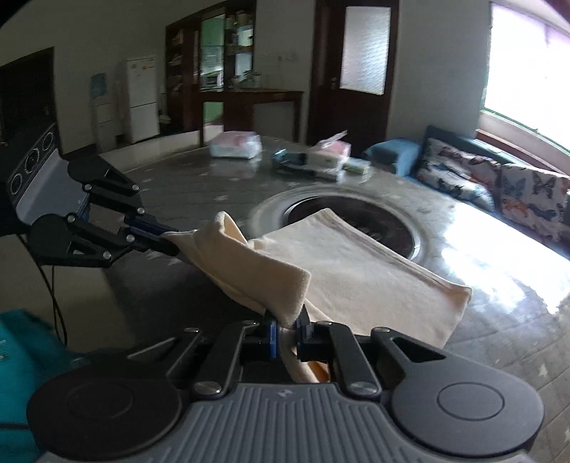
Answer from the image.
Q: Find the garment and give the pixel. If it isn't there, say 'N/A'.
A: (356,274)
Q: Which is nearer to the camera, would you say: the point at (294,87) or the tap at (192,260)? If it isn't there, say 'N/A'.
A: N/A
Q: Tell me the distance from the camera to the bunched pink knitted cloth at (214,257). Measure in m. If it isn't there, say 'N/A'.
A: N/A
